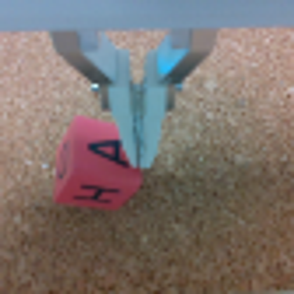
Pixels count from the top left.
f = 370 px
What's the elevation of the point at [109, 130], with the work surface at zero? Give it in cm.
It's 4.3 cm up.
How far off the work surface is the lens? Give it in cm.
It's 19.2 cm up.
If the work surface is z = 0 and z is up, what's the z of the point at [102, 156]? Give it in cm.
Its height is 4.5 cm.
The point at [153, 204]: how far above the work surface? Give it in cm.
It's 0.0 cm up.
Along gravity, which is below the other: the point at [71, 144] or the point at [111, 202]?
It's the point at [111, 202].
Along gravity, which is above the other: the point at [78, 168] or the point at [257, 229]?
It's the point at [78, 168].
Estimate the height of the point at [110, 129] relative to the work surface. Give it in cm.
It's 4.2 cm up.
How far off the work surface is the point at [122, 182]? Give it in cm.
Its height is 3.8 cm.
